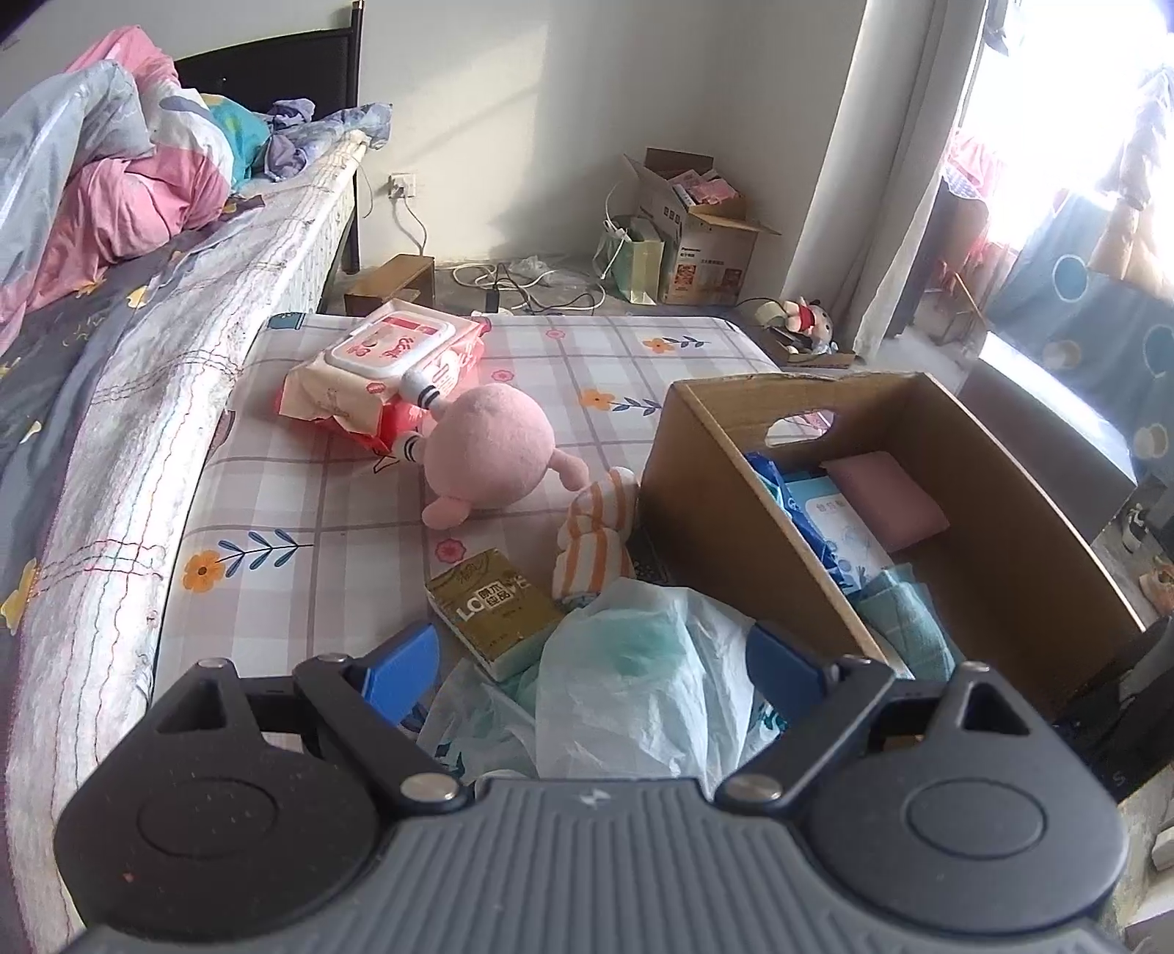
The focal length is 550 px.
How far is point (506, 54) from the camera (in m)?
1.247
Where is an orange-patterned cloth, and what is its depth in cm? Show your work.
Position in the image: (593, 555)
Opposite edges: (559, 532), (628, 536)
Size in the image = √((628 - 559)² + (536 - 532)²) = 69 px
True size ≈ 4.2 cm
Distance from the camera = focal length × true size / size in the image = 550 × 4.2 / 69 = 33.5 cm
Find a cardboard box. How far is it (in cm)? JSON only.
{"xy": [1025, 597], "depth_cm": 34.0}
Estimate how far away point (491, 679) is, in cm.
27.1
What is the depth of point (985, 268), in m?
1.864
